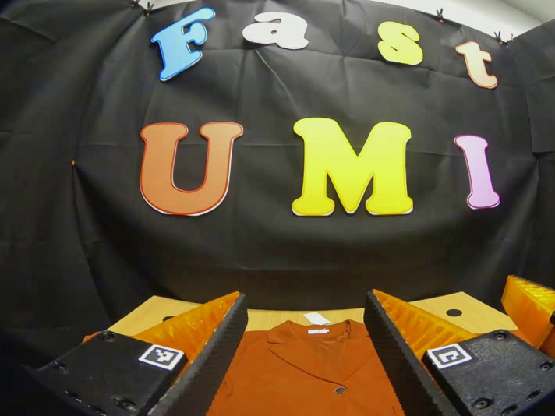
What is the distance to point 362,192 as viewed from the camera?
525 mm

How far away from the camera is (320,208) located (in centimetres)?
53.5

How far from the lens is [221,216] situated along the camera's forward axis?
1.847 feet

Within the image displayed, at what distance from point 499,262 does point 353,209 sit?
54.9 centimetres

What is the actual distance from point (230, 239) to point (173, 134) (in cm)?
31.1

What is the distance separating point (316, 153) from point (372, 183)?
15.2 cm

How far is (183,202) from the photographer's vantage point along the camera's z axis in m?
0.546

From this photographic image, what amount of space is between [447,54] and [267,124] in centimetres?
58.6

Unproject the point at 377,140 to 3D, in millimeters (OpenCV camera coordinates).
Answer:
(224, -172, 510)

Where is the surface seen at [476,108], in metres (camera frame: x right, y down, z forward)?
(0.553, -0.313, 0.482)

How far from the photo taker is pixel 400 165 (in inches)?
20.17

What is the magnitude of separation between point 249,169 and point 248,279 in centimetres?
29.7

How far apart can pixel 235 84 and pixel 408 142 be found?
43.9cm

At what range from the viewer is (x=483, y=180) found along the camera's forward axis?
0.515m

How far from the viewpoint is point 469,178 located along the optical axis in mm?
522

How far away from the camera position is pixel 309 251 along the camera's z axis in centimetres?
56.8

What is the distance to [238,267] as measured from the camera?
0.583 metres

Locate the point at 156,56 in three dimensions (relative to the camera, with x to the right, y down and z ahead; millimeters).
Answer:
(-343, -440, 490)
